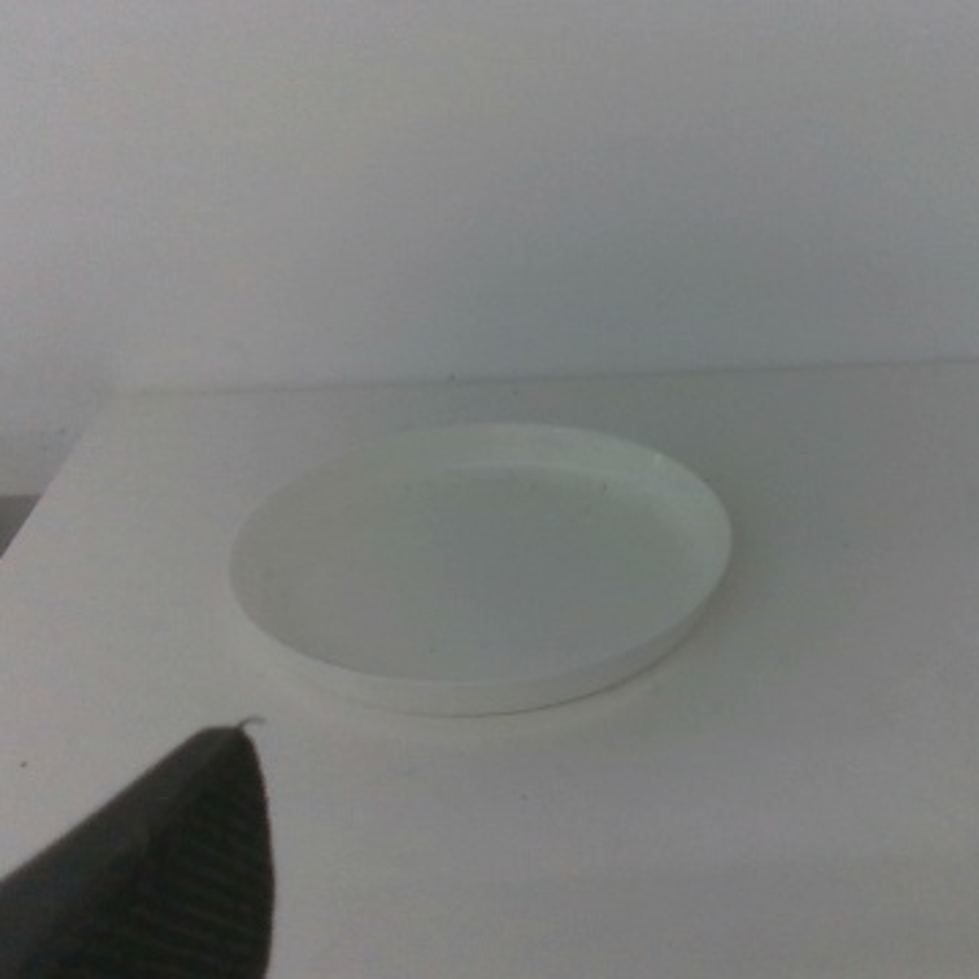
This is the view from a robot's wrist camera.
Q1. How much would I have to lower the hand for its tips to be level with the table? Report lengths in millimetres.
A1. around 171 millimetres

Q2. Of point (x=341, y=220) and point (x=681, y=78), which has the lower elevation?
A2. point (x=341, y=220)

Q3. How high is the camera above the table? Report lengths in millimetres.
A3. around 254 millimetres

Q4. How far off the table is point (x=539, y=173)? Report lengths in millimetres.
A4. around 101 millimetres

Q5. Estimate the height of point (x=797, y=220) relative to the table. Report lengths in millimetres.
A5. around 72 millimetres

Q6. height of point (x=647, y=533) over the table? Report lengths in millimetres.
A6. around 0 millimetres

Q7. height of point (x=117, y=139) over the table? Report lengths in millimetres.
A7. around 125 millimetres

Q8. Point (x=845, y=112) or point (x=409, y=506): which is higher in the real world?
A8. point (x=845, y=112)

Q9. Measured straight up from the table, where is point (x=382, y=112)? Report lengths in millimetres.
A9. around 133 millimetres

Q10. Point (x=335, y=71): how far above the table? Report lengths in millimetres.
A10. around 152 millimetres

